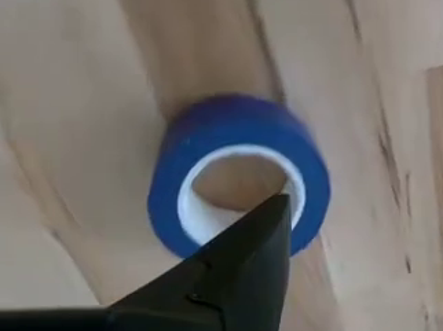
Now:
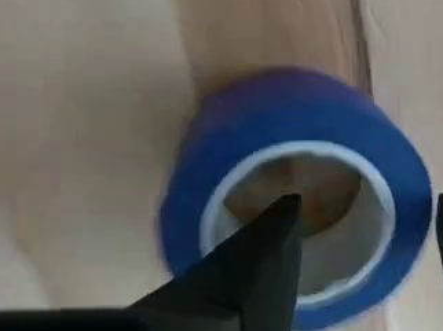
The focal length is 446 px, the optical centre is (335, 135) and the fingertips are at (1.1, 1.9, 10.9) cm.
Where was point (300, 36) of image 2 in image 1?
[229, 71]
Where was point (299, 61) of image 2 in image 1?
[232, 88]
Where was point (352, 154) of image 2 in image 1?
[271, 151]
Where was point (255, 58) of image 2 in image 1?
[201, 89]
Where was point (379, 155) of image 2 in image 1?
[289, 150]
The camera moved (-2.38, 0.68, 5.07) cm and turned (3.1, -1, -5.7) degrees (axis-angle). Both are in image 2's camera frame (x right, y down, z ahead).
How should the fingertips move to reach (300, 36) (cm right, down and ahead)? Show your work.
Same point in image 1: (229, 71)
Lens distortion: small
Corrected for the turn = (229, 71) rotated by (-3.1, 1, 5.7) degrees = (243, 86)
Disparity in x = 243 - 300 = -57 px
Pixels from centre = 243 - 335 = -92 px
Depth = (focal length · move right - pixels from centre · move ahead) / disparity = (446 · (-2.38) - (-92) · 5.07) / (-57) = (-1061.48 - (-466.44)) / (-57) = -595.04 / (-57) = 10.4 cm
Right of the camera = (x - centre x) · depth / focal length = (300 - 335) · 10.4 / 446 = -0.8 cm
Down from the camera = (y - centre y) · depth / focal length = (36 - 135) · 10.4 / 446 = -2.3 cm
From the fingertips = (right, down, depth) - fingertips = (-0.8, -2.3, 10.4) - (1.1, 1.9, 10.9) = (-1.9, -4.2, -0.5) cm
Would closing now pinch that exact spot? no
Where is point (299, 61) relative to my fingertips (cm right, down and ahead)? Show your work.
Same point in image 1: (232, 88)
Lens distortion: small
Corrected for the turn = (232, 88) rotated by (-3.1, 1, 5.7) degrees = (245, 103)
Disparity in x = 245 - 299 = -54 px
Pixels from centre = 245 - 335 = -90 px
Depth = (focal length · move right - pixels from centre · move ahead) / disparity = (446 · (-2.38) - (-90) · 5.07) / (-54) = (-1061.48 - (-456.3)) / (-54) = -605.18 / (-54) = 11.2 cm
Right of the camera = (x - centre x) · depth / focal length = (299 - 335) · 11.2 / 446 = -0.9 cm
Down from the camera = (y - centre y) · depth / focal length = (61 - 135) · 11.2 / 446 = -1.9 cm
From the fingertips = (right, down, depth) - fingertips = (-0.9, -1.9, 11.2) - (1.1, 1.9, 10.9) = (-2.0, -3.8, 0.3) cm
Would closing now pinch that exact spot? no
